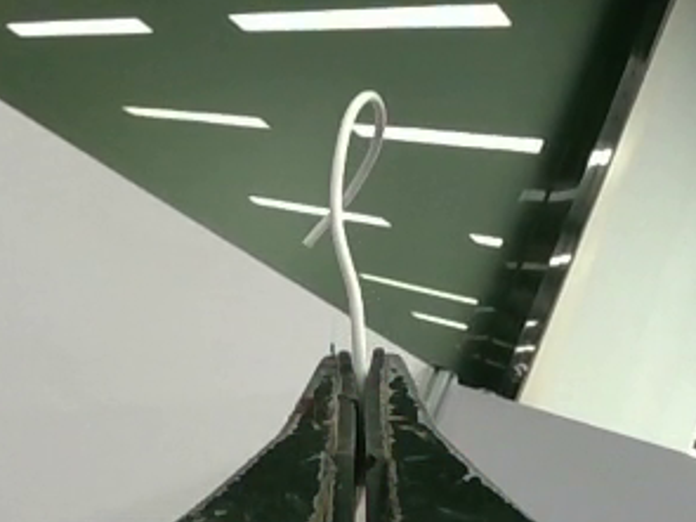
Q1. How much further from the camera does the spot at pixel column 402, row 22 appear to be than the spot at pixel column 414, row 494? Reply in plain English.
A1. Looks like 1.67 m.

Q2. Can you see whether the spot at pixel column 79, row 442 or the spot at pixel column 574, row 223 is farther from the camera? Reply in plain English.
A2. The more distant is the spot at pixel column 574, row 223.

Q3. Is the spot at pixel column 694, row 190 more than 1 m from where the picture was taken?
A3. yes

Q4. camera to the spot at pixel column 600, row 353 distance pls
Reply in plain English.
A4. It's roughly 1.88 m from the lens.

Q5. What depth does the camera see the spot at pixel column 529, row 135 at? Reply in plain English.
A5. 2.08 m or so.

